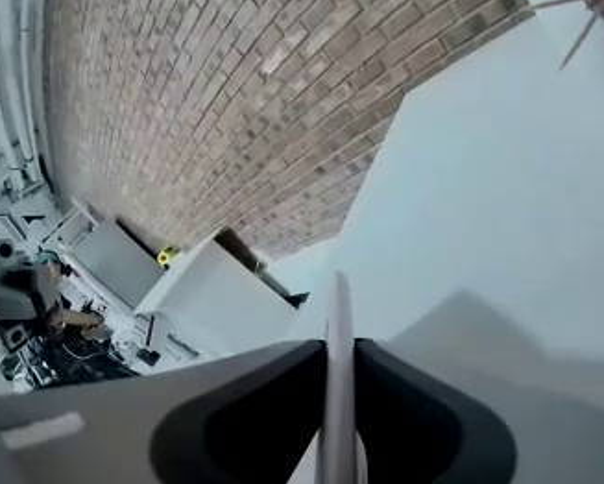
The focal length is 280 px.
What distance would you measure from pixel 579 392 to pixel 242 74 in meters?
1.131

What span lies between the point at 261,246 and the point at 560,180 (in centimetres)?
165.6

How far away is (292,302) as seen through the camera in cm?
195.4

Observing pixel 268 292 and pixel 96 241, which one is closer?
pixel 268 292

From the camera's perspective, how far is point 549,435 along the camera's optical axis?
0.069m

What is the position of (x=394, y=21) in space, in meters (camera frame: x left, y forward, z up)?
(-0.234, 0.592, 0.597)

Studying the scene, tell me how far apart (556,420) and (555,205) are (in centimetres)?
12.2

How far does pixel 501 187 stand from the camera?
0.580 ft

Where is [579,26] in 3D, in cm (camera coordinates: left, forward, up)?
(-37.4, 20.2, 29.3)

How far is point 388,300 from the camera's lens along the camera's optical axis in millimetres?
199

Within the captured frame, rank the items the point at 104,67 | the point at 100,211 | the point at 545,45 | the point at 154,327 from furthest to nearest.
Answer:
the point at 100,211, the point at 154,327, the point at 104,67, the point at 545,45

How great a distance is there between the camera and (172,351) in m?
2.709

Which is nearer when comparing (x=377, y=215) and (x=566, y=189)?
(x=566, y=189)

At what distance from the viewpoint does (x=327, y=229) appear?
1353mm

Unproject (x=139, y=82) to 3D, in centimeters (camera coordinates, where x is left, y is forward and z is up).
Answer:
(81.7, 116.4, 74.8)

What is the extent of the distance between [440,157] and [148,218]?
242.7 cm

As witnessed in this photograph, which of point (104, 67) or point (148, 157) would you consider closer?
point (104, 67)

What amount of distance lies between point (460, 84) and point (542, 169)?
360 millimetres

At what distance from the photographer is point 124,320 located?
2.686m

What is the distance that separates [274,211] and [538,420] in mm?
1388

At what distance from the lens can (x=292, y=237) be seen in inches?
59.90

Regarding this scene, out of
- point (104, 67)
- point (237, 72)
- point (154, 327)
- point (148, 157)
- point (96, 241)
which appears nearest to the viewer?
point (237, 72)

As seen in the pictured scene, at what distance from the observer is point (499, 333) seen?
113 mm
